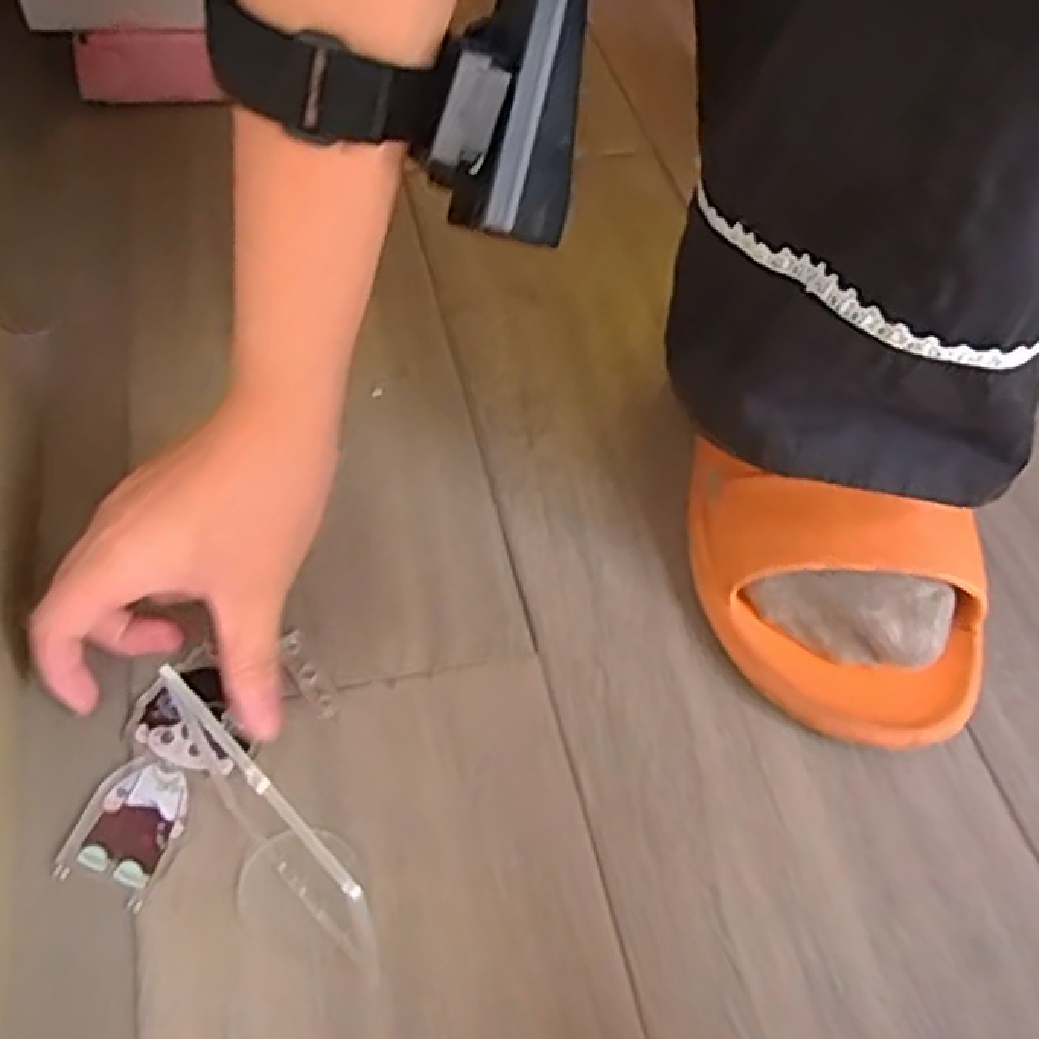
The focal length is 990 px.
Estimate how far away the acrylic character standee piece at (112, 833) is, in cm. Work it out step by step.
Opposite edges: (168, 763), (102, 879)
True size: about 4.4 cm
Apparent size = sqrt((168 - 102)^2 + (879 - 763)^2) = 133 px
Depth = focal length * true size / apparent size = 990 * 4.4 / 133 = 32.8 cm
